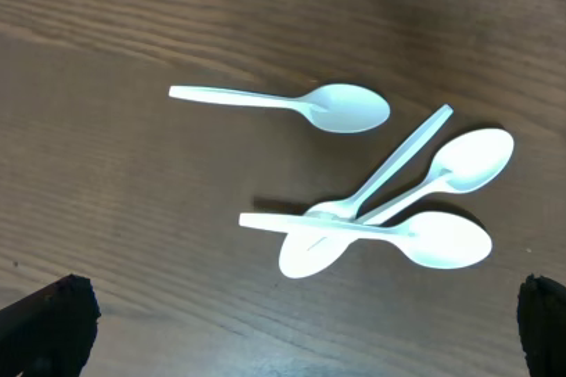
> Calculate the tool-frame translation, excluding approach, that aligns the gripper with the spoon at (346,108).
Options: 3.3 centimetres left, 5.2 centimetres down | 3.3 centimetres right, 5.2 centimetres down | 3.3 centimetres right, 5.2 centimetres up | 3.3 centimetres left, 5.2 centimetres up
3.3 centimetres right, 5.2 centimetres down
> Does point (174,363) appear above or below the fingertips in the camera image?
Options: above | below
below
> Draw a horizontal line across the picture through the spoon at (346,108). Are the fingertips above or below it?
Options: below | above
below
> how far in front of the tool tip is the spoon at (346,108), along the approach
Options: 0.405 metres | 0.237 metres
0.237 metres
